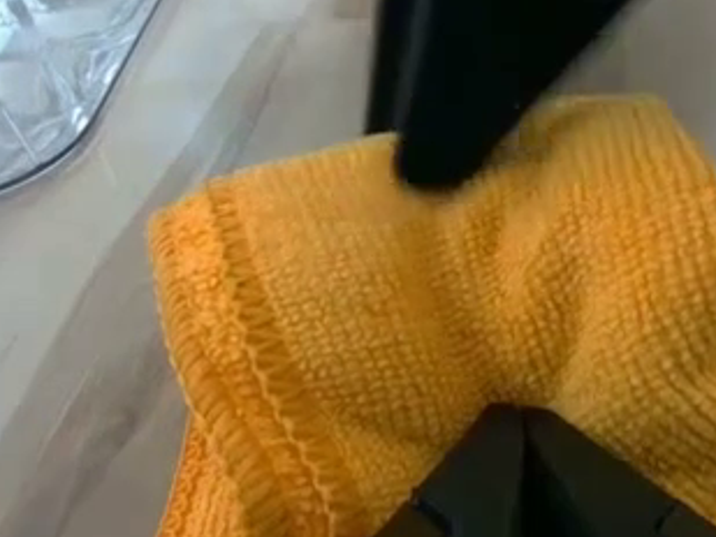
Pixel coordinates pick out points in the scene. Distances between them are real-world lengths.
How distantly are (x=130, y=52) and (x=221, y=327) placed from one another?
199 mm

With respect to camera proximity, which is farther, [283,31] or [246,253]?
[283,31]

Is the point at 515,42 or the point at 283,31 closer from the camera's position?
the point at 515,42

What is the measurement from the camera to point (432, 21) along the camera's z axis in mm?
102

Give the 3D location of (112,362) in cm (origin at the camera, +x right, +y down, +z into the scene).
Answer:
(-5.0, 2.0, 16.1)

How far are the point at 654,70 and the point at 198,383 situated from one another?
14.6 cm

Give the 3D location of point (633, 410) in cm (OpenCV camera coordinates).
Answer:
(3.4, 1.7, 8.8)

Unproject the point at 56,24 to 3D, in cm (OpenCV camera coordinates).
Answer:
(-11.4, -9.3, 30.8)

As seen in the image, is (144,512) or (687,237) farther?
(144,512)

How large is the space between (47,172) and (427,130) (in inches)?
6.01

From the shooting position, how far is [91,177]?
0.218 metres

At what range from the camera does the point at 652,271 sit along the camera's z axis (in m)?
0.089

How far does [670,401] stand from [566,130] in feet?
0.138

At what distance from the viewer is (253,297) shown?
4.02 inches

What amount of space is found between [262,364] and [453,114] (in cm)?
4.3

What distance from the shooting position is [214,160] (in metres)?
0.208

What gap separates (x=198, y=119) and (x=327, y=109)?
0.133 feet

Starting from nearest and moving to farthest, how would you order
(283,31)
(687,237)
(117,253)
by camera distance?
(687,237), (117,253), (283,31)

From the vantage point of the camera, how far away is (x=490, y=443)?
0.295 feet

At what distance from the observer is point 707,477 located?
0.294ft

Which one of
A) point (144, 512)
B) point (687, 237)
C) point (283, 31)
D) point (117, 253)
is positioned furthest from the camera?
point (283, 31)

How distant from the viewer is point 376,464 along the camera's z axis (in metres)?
0.097

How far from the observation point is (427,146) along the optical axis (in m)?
0.108
